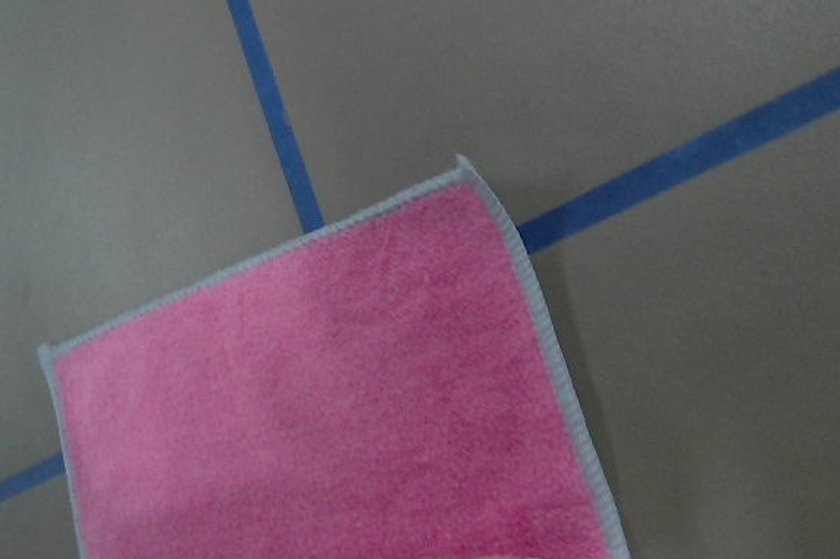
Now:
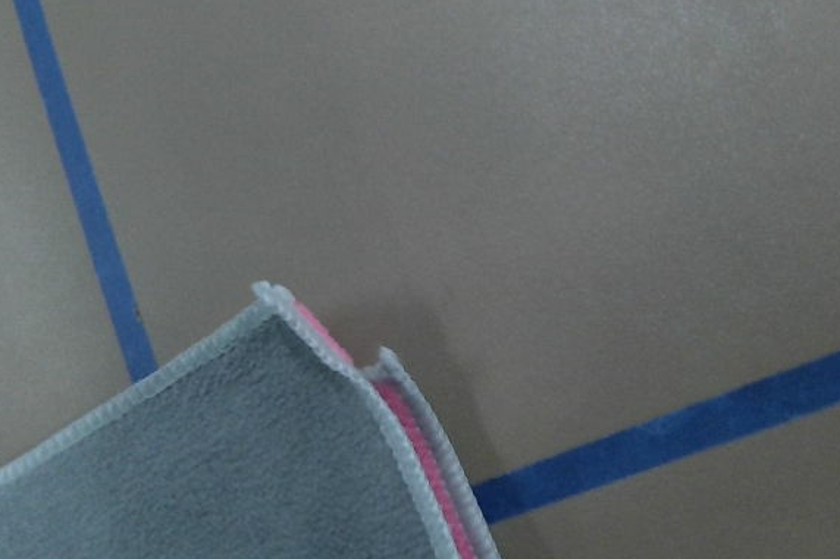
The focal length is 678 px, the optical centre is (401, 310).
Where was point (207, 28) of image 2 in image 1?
out of view
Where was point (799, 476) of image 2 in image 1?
[792, 176]
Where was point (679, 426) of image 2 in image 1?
[698, 149]
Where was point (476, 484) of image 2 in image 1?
[540, 214]
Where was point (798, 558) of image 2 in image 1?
[789, 239]
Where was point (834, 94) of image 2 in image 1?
out of view
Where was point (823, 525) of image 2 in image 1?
[810, 212]
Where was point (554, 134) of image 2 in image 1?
out of view
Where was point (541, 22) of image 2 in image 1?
out of view
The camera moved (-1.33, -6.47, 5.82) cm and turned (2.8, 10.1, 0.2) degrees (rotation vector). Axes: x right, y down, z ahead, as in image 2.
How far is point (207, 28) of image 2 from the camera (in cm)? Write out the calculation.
Same point in image 1: out of view, so can't triangulate
Depth by eye: about 20.7 cm
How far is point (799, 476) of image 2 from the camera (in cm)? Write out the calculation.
Same point in image 1: (792, 176)
Lens distortion: small
Without the rotation = (792, 176) rotated by (-2.8, -10.1, -0.2) degrees = (643, 218)
Disparity in y = 218 - 476 = -258 px
Pixels from centre = 218 - 310 = -92 px
Depth = (focal length * move down - pixels from centre * move ahead) / disparity = (678 * (-6.47) - (-92) * 5.82) / (-258) = (-4386.66 - (-535.44)) / (-258) = -3851.22 / (-258) = 14.9 cm
